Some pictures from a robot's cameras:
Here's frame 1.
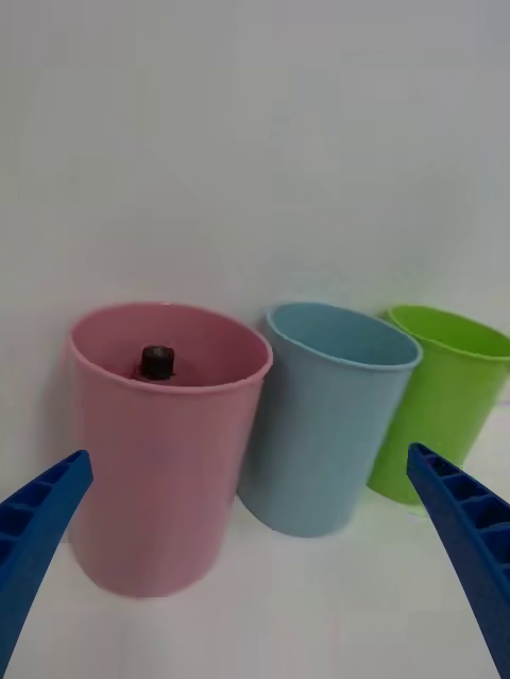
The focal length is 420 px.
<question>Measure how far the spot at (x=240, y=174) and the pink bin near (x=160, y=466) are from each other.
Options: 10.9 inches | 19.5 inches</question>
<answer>10.9 inches</answer>
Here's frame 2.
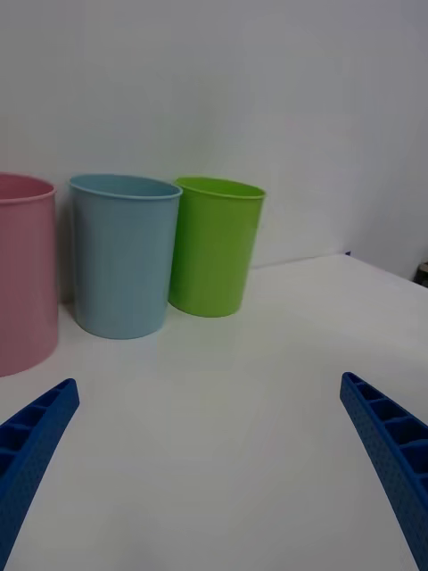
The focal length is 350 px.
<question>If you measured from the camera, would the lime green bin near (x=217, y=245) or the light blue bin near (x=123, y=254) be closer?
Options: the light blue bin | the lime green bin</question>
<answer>the light blue bin</answer>
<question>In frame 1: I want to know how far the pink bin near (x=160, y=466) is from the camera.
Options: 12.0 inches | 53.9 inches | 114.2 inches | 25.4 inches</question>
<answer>12.0 inches</answer>
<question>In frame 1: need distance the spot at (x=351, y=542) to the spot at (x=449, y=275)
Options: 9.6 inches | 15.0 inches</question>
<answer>15.0 inches</answer>
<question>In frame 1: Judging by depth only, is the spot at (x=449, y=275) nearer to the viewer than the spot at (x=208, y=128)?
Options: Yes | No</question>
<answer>No</answer>
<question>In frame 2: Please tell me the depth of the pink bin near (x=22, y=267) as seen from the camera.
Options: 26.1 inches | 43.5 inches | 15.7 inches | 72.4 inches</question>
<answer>15.7 inches</answer>
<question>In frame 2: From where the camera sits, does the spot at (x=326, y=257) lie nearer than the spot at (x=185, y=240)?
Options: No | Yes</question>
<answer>No</answer>
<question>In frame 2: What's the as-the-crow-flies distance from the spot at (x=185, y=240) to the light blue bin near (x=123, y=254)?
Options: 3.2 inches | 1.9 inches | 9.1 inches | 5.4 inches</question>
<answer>5.4 inches</answer>
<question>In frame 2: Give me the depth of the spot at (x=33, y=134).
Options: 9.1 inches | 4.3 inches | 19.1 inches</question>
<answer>19.1 inches</answer>
